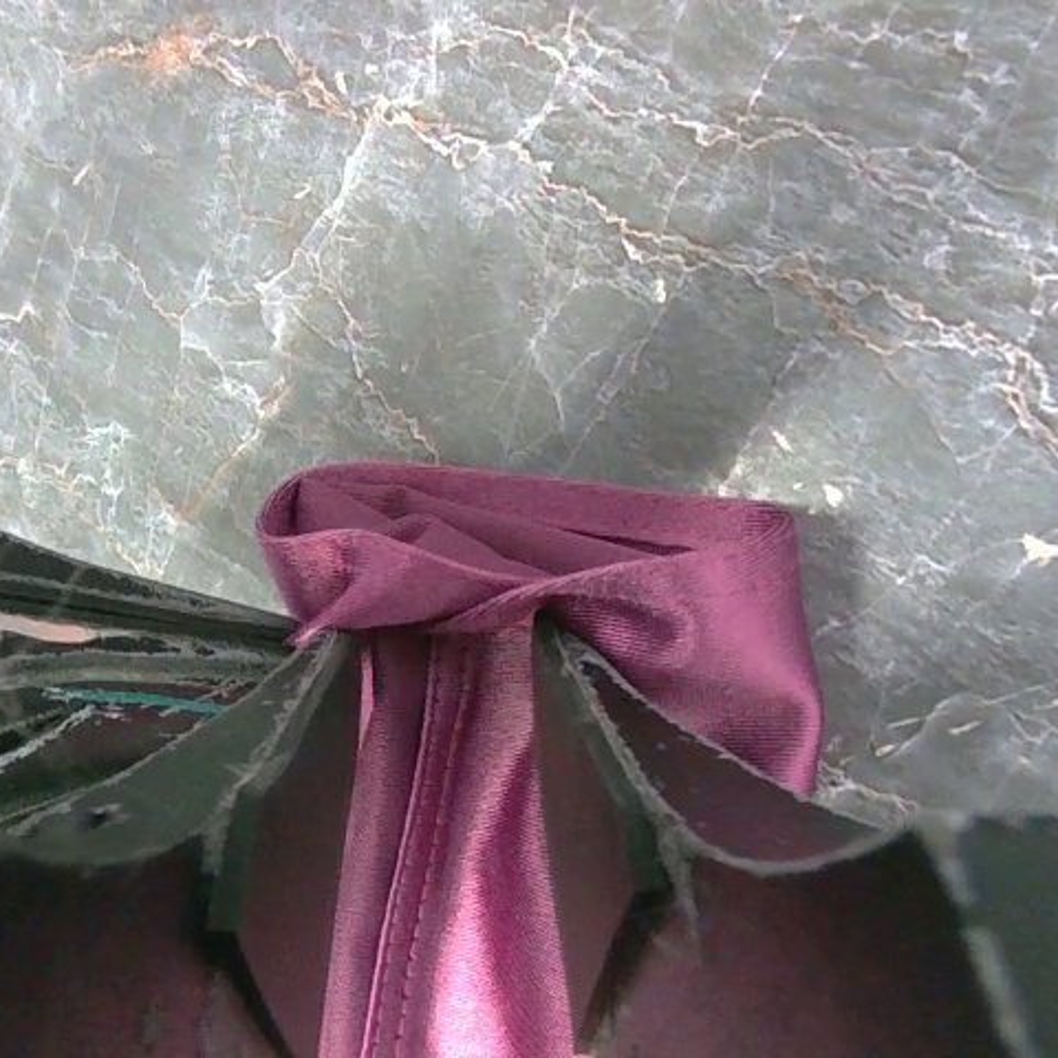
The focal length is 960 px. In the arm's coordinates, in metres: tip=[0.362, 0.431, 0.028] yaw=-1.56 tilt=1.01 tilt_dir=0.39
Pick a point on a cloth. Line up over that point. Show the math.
Cloth: at (422, 556)
Spot straight below the gripper: (443, 639)
Error right in the image ≈ 0.002 m
Error up in the image ≈ 0.013 m
Image right, in the arm's axes = (cos(yaw), sin(yaw)) = (cos(-1.56), sin(-1.56)) = (0.011, -1.000)
Image up, in the arm's axes = (-sin(yaw), cos(yaw)) = (1.000, 0.011)
Move = error right * image right + error up * image up = 0.002 * (0.011, -1.000) + 0.013 * (1.000, 0.011) = (0.013, -0.002) m
Target = tip + move = (0.362, 0.431) + (0.013, -0.002) = (0.375, 0.429) m
Length of the move = sqrt(0.013^2 + (-0.002)^2) = 0.013 m
Lined up to begin with (within 0.02 m)? 0.013 < 0.02, so yes
